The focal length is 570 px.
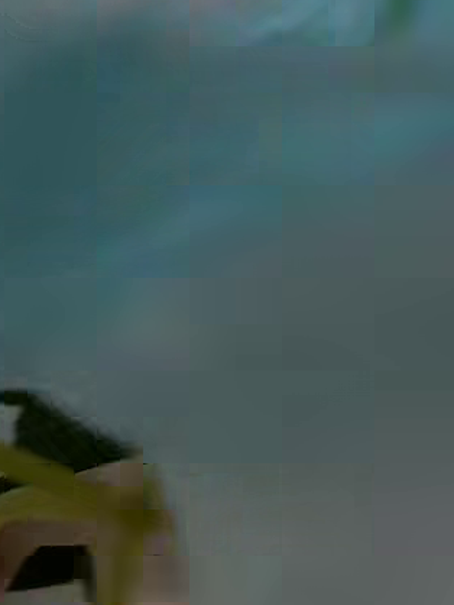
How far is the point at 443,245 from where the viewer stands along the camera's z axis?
100 mm

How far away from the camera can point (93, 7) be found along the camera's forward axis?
10.4 cm

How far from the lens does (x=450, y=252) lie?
0.10 meters

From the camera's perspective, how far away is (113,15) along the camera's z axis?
0.10m

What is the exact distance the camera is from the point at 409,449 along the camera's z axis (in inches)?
4.08
